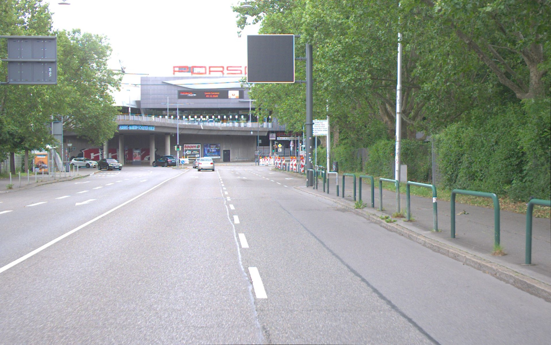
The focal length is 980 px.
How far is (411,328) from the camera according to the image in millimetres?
8964

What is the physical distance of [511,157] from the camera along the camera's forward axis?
28348 mm

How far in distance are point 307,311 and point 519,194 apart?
62.1 feet

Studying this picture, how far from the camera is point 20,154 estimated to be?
254 ft

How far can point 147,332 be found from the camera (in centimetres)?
866

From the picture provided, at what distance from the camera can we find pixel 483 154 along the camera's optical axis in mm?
31602

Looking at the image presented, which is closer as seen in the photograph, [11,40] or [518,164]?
[518,164]

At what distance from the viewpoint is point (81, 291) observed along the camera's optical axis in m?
11.4

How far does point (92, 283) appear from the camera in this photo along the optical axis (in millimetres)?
11953

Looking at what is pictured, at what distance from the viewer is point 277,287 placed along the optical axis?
11727 mm

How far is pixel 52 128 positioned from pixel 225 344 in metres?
64.0

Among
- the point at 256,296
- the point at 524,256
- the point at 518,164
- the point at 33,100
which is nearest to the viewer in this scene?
the point at 256,296

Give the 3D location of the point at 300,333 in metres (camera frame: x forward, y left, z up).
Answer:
(8.77, -0.24, -1.45)

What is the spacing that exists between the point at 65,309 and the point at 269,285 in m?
2.75

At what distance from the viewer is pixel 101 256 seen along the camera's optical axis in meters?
15.2

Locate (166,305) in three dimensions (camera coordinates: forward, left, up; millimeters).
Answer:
(10350, 1123, -1423)

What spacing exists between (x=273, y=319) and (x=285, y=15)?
148ft

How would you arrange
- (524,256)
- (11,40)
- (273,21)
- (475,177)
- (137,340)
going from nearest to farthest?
(137,340)
(524,256)
(475,177)
(11,40)
(273,21)

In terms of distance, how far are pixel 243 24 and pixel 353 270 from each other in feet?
159

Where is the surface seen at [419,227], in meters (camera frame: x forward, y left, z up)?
(20.51, -3.03, -1.21)

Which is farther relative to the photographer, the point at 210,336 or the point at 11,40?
the point at 11,40

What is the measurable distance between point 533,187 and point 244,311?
60.2 feet

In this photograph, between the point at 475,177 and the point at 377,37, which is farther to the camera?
the point at 377,37
